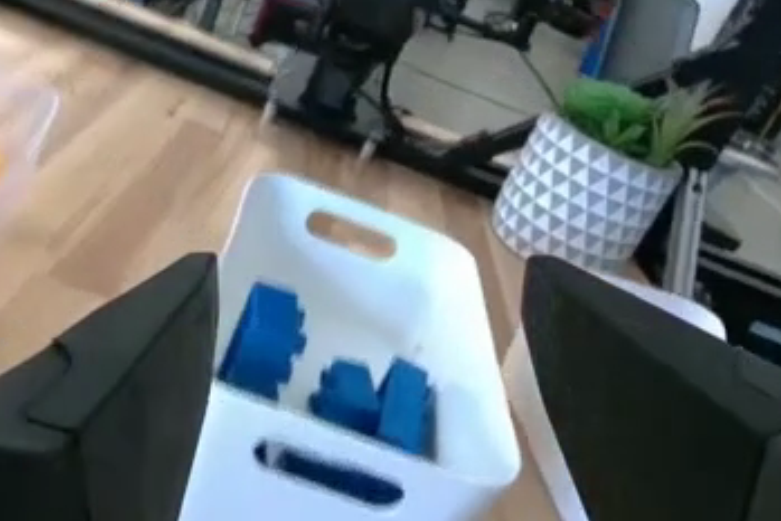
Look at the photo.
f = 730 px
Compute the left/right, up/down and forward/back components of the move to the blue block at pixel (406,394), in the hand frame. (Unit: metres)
right 0.032, down 0.172 and forward 0.200

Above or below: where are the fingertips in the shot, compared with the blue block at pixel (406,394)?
above

